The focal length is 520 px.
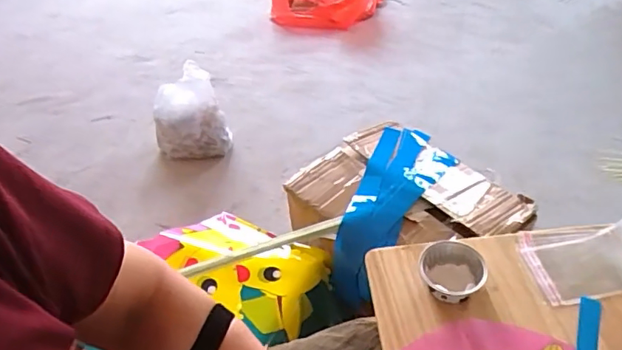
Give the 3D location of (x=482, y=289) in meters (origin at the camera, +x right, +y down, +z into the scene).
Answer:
(0.223, 0.149, 0.677)

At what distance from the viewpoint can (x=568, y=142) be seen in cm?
164.7

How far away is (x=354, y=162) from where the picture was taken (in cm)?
114.4

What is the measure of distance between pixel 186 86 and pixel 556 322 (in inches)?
53.25

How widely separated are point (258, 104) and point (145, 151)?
46.2cm

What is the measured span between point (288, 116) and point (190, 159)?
0.414 metres

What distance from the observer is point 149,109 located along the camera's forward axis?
77.51 inches

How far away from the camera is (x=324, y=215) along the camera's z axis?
3.496 ft

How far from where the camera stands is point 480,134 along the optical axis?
171.7cm

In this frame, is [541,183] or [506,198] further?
[541,183]

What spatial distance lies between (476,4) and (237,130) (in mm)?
1324

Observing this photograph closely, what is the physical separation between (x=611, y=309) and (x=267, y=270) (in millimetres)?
609

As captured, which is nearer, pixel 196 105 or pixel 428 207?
pixel 428 207

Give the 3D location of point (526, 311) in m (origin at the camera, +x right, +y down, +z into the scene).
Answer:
(0.271, 0.171, 0.655)

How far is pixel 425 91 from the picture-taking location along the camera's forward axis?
186.6 centimetres

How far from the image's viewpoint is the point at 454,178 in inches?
43.36

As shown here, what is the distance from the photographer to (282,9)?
8.244 ft

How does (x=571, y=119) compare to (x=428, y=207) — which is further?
(x=571, y=119)

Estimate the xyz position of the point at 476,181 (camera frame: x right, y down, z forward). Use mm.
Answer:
(352, 13, 1111)

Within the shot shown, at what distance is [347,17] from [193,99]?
981 mm

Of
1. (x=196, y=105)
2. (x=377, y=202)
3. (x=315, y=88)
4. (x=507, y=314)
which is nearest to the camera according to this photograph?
(x=507, y=314)

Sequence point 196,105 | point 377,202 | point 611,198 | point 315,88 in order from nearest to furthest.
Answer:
point 377,202 < point 611,198 < point 196,105 < point 315,88

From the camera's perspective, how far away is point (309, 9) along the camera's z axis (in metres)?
2.439
